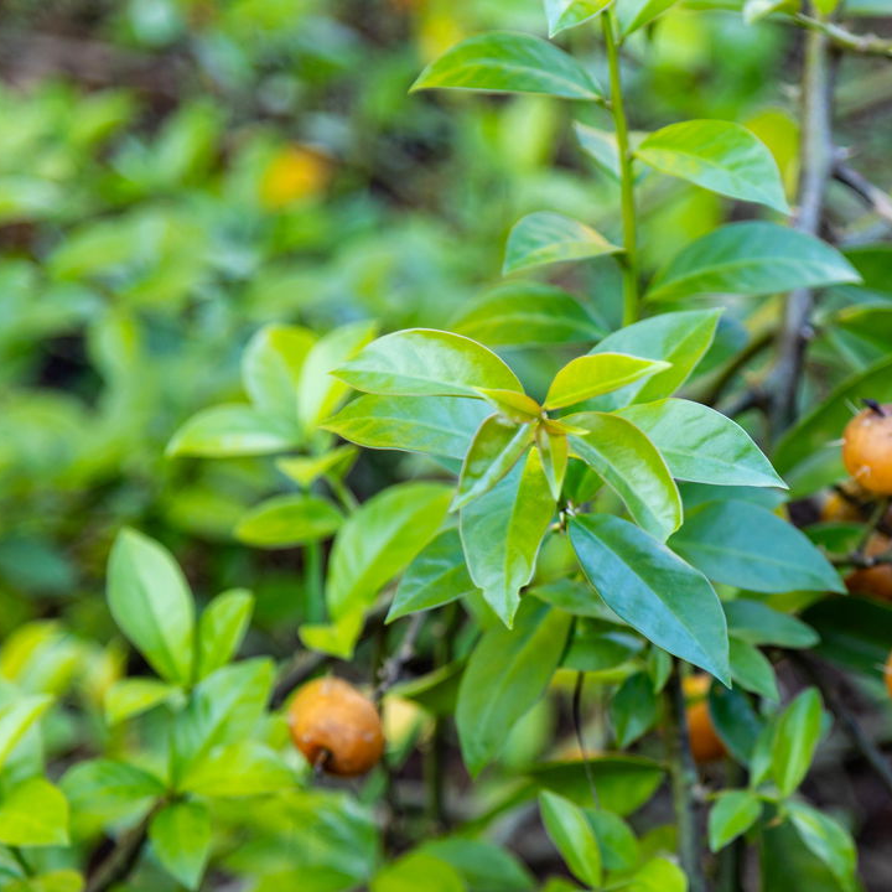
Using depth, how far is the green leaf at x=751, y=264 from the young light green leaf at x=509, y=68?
roughly 2.6 inches
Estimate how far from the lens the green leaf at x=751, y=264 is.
Close to 15.5 inches.
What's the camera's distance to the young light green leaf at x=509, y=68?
The depth is 14.5 inches.
